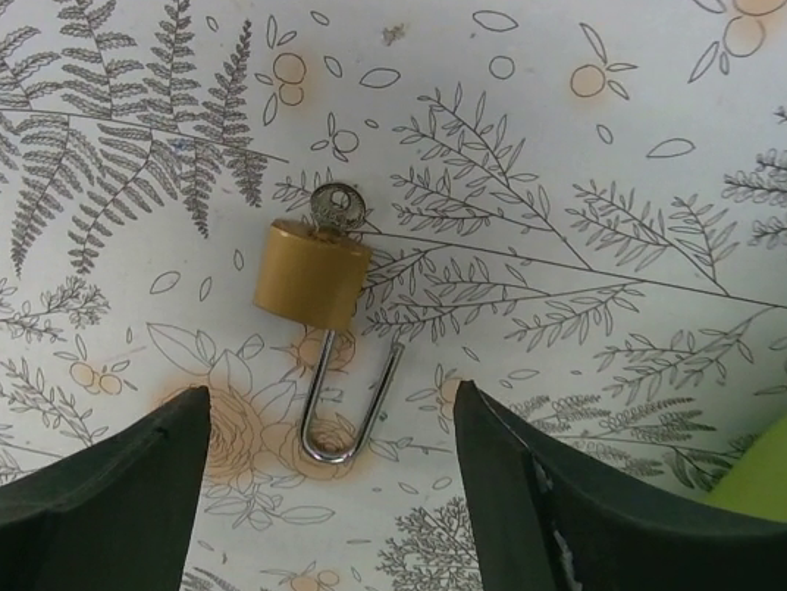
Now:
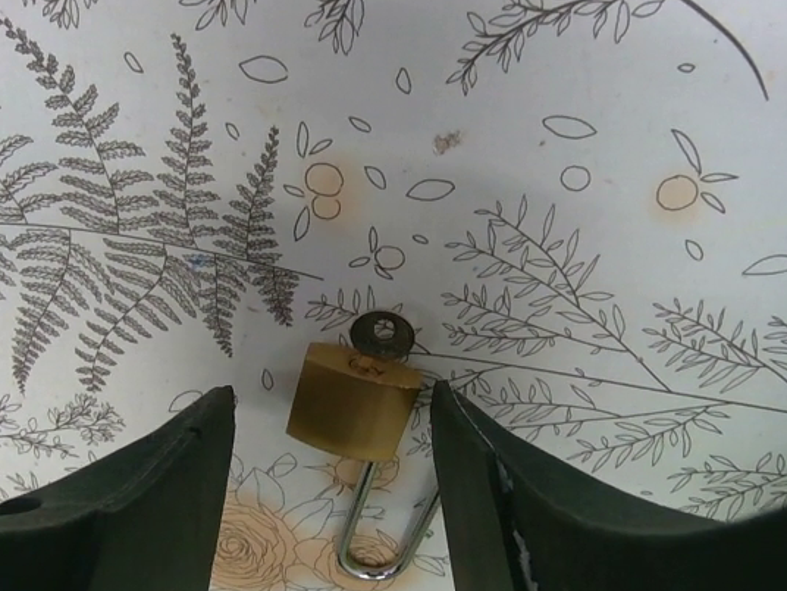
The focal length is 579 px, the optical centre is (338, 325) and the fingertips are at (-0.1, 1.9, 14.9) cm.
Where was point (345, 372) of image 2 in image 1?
[305, 242]
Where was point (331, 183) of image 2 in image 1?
[295, 71]
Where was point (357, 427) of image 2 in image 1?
[317, 299]
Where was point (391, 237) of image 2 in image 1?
[346, 122]
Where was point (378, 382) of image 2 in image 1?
[332, 248]
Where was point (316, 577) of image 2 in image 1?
[281, 464]
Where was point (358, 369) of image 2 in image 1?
[317, 240]
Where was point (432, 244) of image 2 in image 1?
[382, 128]
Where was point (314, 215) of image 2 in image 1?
[281, 101]
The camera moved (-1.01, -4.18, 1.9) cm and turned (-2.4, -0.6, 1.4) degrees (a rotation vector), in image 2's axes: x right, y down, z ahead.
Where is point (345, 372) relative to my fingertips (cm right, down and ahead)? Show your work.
Same point in image 1: (305, 242)
Lens distortion: small
Without the rotation = (305, 242) rotated by (2.4, 0.6, -1.4) degrees = (309, 218)
Parallax in y = 218 - 372 = -154 px
Pixels from centre = 218 - 325 = -107 px
Depth = (focal length * move down - pixels from centre * move ahead) / parallax = (579 * (-4.18) - (-107) * 1.9) / (-154) = (-2420.22 - (-203.3)) / (-154) = -2216.92 / (-154) = 14.4 cm
Right of the camera = (x - centre x) * depth / focal length = (345 - 338) * 14.4 / 579 = 0.2 cm
Down from the camera = (y - centre y) * depth / focal length = (372 - 325) * 14.4 / 579 = 1.2 cm
Offset = (right, down, depth) - fingertips = (0.2, 1.2, 14.4) - (-0.1, 1.9, 14.9) = (0.3, -0.7, -0.5) cm
Between the fingers? yes
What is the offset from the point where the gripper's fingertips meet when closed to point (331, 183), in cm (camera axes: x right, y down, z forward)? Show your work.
Same point in image 1: (295, 71)
Lens distortion: small
Without the rotation = (295, 71) rotated by (2.4, 0.6, -1.4) degrees = (294, 43)
Parallax in y = 43 - 183 = -140 px
Pixels from centre = 43 - 325 = -282 px
Depth = (focal length * move down - pixels from centre * move ahead) / parallax = (579 * (-4.18) - (-282) * 1.9) / (-140) = (-2420.22 - (-535.8)) / (-140) = -1884.42 / (-140) = 13.5 cm
Right of the camera = (x - centre x) * depth / focal length = (331 - 338) * 13.5 / 579 = -0.2 cm
Down from the camera = (y - centre y) * depth / focal length = (183 - 325) * 13.5 / 579 = -3.3 cm
Offset = (right, down, depth) - fingertips = (-0.2, -3.3, 13.5) - (-0.1, 1.9, 14.9) = (-0.1, -5.2, -1.4) cm
Between the fingers? no
